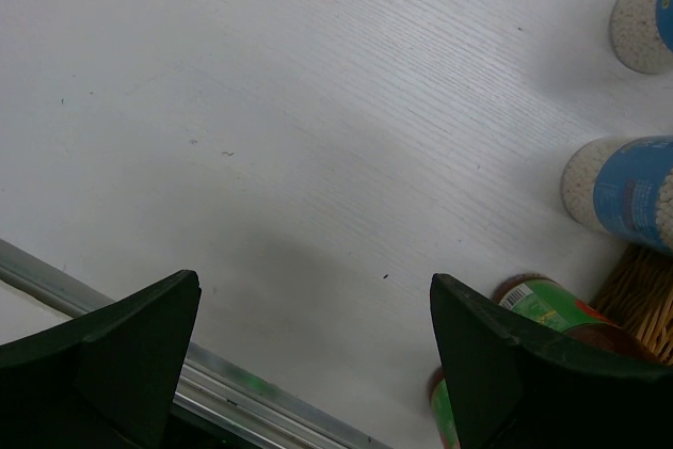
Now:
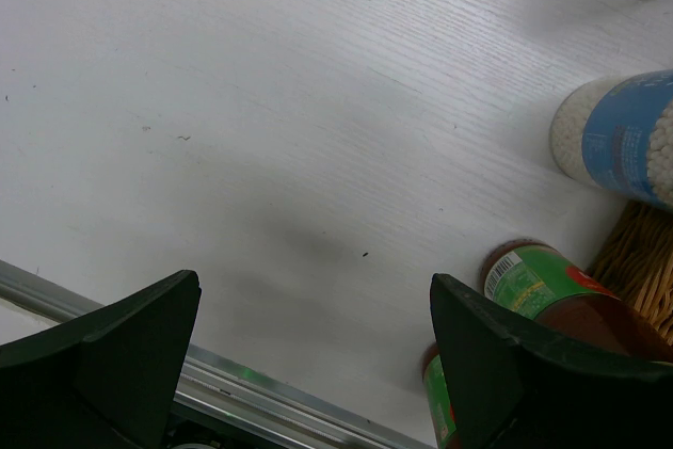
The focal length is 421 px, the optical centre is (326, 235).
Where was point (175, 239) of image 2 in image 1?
[205, 247]
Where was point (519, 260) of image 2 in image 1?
[531, 292]
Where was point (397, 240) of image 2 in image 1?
[416, 265]
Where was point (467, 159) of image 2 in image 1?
[486, 197]
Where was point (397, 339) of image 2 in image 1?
[407, 360]
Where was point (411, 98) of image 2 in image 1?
[441, 138]
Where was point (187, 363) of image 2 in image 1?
[195, 369]
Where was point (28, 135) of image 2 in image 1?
[77, 137]
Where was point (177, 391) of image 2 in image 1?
[182, 396]
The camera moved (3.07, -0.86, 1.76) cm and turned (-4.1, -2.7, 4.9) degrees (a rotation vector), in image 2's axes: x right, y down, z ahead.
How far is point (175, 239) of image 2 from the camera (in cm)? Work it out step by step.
In image 1: (205, 247)
Lens distortion: small
Without the rotation = (205, 247) rotated by (4.1, 2.7, -4.9) degrees = (226, 226)
Parallax in x = 226 - 175 = 51 px
Pixels from centre = 226 - 326 = -100 px
Depth = (focal length × move right - pixels from centre × move ahead) / parallax = (421 × 3.07 - (-100) × 1.76) / 51 = (1292.47 - (-176)) / 51 = 1468.47 / 51 = 28.8 cm
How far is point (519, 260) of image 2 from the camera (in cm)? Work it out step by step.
In image 1: (531, 292)
Lens distortion: small
Without the rotation = (531, 292) rotated by (4.1, 2.7, -4.9) degrees = (558, 244)
Parallax in x = 558 - 519 = 39 px
Pixels from centre = 558 - 326 = 232 px
Depth = (focal length × move right - pixels from centre × move ahead) / parallax = (421 × 3.07 - 232 × 1.76) / 39 = (1292.47 - 408.32) / 39 = 884.15 / 39 = 22.7 cm
